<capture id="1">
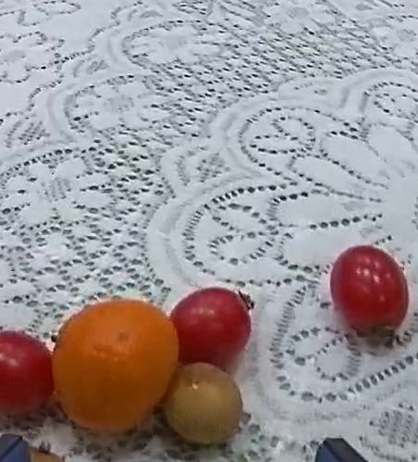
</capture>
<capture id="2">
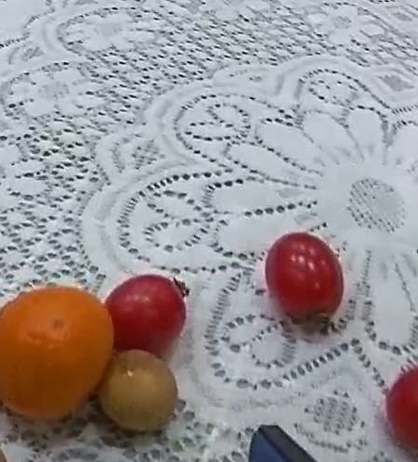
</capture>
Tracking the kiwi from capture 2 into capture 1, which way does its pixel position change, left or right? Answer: right
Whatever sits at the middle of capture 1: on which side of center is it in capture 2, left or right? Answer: left
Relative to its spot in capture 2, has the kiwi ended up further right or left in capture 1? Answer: right
